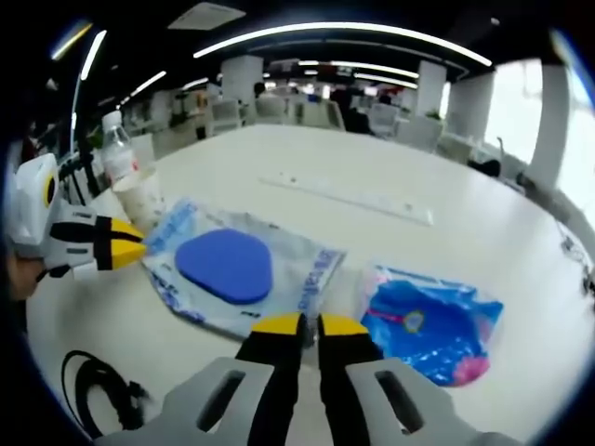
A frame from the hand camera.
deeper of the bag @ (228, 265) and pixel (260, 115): pixel (260, 115)
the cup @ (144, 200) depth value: 167 millimeters
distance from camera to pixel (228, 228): 206 millimeters
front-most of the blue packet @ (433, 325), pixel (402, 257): the blue packet @ (433, 325)
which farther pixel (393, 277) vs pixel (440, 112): pixel (440, 112)
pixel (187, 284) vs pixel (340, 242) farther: pixel (340, 242)
